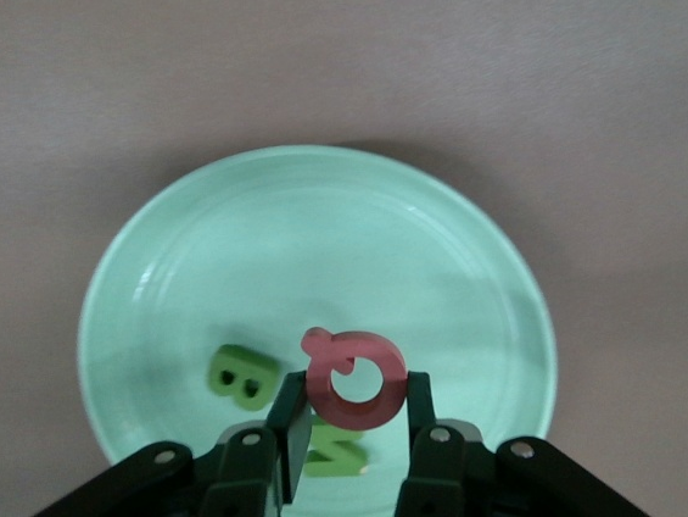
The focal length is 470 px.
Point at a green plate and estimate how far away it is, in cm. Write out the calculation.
Location: (272, 243)
Edges: (83, 308), (540, 292)
Apparent size = √((540 − 83)² + (308 − 292)²) = 457 px
True size ≈ 18.1 cm
Distance = focal length × true size / apparent size = 470 × 18.1 / 457 = 18.6 cm
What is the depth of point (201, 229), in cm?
20.1
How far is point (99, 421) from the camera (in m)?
0.200
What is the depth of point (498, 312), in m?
0.202
